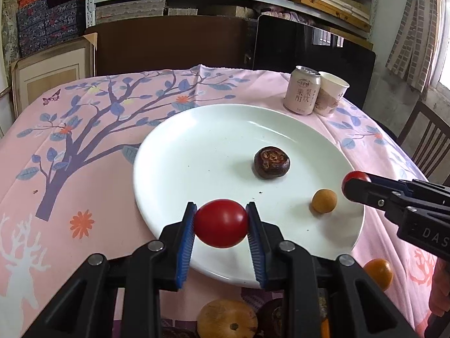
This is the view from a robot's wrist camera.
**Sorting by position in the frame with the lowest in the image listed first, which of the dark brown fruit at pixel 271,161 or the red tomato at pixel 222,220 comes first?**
the red tomato

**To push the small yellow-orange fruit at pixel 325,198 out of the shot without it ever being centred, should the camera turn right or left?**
left

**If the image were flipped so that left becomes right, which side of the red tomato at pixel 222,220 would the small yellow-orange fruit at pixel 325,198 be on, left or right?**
left

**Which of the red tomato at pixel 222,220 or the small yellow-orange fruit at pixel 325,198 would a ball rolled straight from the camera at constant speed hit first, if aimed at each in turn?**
the red tomato

